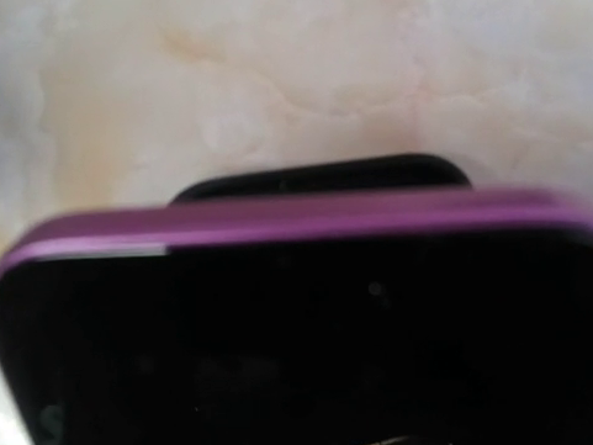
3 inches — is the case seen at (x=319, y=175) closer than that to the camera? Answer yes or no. No
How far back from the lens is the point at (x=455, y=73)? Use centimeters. ~15.8 centimeters
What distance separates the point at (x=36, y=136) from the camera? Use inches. ~6.2 inches
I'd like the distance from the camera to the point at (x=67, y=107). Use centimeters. ~15.8 centimeters
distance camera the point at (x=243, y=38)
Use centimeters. ~15.9 centimeters
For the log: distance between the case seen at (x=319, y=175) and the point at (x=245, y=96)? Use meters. ~0.028 meters
